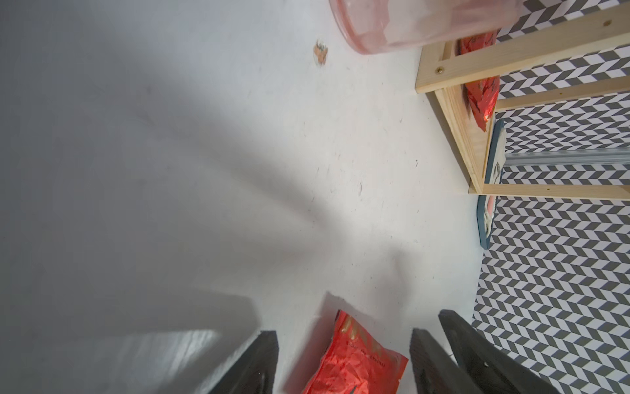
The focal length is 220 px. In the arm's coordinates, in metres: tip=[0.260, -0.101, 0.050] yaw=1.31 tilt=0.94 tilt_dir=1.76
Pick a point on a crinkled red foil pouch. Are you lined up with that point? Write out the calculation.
Crinkled red foil pouch: at (359, 368)
Where the gripper would land if lowered straight down: (284, 309)
Offset right in the image ≈ 0.046 m
Offset up in the image ≈ -0.052 m
Image right, in the arm's axes = (cos(yaw), sin(yaw)) = (cos(1.31), sin(1.31)) = (0.258, 0.966)
Image up, in the arm's axes = (-sin(yaw), cos(yaw)) = (-0.966, 0.258)
Move = offset right · image right + offset up · image up = 0.046 · (0.258, 0.966) + (-0.052) · (-0.966, 0.258) = (0.062, 0.031) m
New position = tip + move = (0.260, -0.101) + (0.062, 0.031) = (0.322, -0.070) m
Length of the move = √(0.062² + 0.031²) = 0.069 m
Lined up (within 0.02 m)? 0.069 ≥ 0.02, so no
